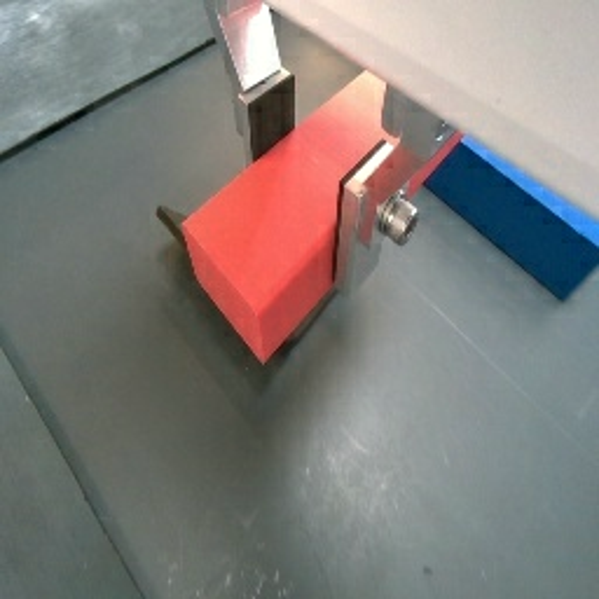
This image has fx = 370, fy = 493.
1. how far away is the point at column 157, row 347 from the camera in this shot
26 cm
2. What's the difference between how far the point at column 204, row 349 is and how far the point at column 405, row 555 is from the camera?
4 cm
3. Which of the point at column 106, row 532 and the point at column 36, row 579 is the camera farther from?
The point at column 106, row 532
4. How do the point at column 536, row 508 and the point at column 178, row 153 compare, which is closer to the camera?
The point at column 536, row 508
